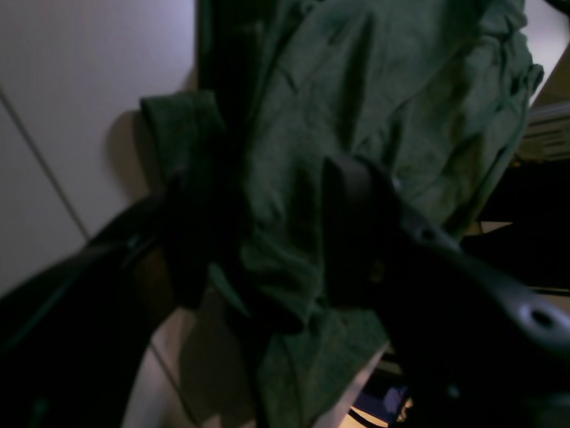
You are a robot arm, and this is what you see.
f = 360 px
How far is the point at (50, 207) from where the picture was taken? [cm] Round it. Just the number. 12
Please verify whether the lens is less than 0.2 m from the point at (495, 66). no
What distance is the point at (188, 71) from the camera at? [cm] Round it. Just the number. 16
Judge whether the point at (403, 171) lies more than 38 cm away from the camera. no
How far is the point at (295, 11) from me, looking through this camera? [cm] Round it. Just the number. 20
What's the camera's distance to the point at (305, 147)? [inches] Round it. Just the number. 7
